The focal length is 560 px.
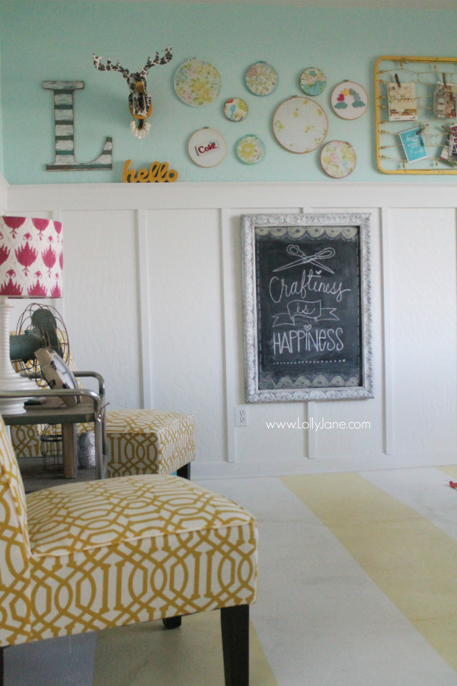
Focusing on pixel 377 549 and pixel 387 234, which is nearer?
pixel 377 549

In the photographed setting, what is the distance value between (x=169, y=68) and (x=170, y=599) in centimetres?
293

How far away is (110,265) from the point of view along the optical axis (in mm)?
3158

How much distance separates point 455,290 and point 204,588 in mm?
2807

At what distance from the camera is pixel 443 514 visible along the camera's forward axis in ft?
7.95

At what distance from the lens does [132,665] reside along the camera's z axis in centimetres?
135

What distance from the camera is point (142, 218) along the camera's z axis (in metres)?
3.15

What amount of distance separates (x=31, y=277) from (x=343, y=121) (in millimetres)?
2276

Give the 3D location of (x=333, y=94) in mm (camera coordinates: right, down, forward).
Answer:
(616, -1447, 3244)

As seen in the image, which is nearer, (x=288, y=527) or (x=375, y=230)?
(x=288, y=527)

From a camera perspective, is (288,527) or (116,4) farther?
(116,4)

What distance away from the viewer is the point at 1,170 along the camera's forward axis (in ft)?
10.0

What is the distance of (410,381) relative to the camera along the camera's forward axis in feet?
11.0

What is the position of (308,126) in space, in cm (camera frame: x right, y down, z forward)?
(47, -126, 323)

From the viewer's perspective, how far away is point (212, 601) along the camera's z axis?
3.63 ft

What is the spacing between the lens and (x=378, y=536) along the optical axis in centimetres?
217

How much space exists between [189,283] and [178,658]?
2148 mm

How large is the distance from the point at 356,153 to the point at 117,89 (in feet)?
4.66

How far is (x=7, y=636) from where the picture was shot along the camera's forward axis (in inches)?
38.7

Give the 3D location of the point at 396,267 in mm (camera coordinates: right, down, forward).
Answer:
(1005, -449, 3326)

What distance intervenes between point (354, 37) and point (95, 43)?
1.49m
